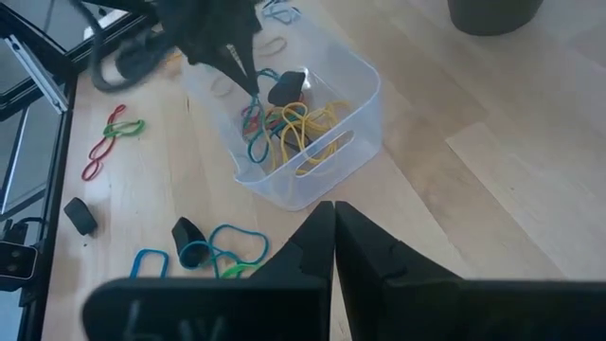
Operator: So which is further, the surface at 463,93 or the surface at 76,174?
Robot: The surface at 76,174.
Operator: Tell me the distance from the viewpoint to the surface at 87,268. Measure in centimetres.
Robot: 35.3 cm.
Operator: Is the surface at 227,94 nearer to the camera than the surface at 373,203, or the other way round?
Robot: The surface at 373,203.
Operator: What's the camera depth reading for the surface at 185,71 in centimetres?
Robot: 48.8 cm.
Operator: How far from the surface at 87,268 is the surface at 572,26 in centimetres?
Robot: 56.8 cm.
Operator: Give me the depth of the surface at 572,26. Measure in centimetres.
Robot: 28.8 cm.
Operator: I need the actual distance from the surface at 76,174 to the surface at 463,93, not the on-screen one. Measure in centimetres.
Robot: 52.5 cm.
